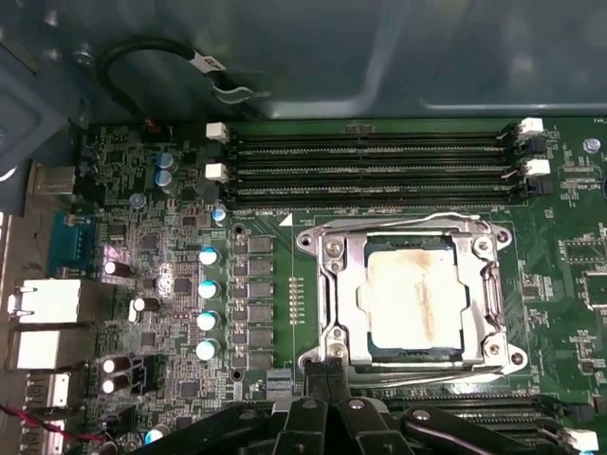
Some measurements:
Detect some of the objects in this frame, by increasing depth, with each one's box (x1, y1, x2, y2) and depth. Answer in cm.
- red wire: [5, 407, 105, 442]; 12.6 cm
- black cable: [96, 37, 251, 128]; 13.6 cm
- cylindrical capacitor: [101, 373, 131, 394]; 15.5 cm
- cylindrical capacitor: [101, 355, 131, 374]; 15.7 cm
- cylindrical capacitor: [144, 424, 171, 445]; 16.0 cm
- cylindrical capacitor: [195, 338, 221, 361]; 16.1 cm
- cylindrical capacitor: [196, 310, 221, 331]; 16.4 cm
- cylindrical capacitor: [133, 297, 160, 312]; 16.4 cm
- cylindrical capacitor: [103, 260, 133, 278]; 16.4 cm
- cylindrical capacitor: [197, 280, 221, 300]; 16.6 cm
- cylindrical capacitor: [198, 246, 222, 266]; 16.9 cm
- green motherboard: [83, 118, 607, 430]; 17.3 cm
- cylindrical capacitor: [212, 205, 228, 227]; 17.3 cm
- cylindrical capacitor: [155, 170, 177, 193]; 17.6 cm
- cylindrical capacitor: [156, 153, 177, 173]; 17.8 cm
- cylindrical capacitor: [129, 193, 147, 209]; 18.1 cm
- black memory slot: [226, 187, 512, 209]; 18.1 cm
- black memory slot: [230, 149, 506, 169]; 18.5 cm
- black memory slot: [231, 133, 501, 150]; 18.6 cm

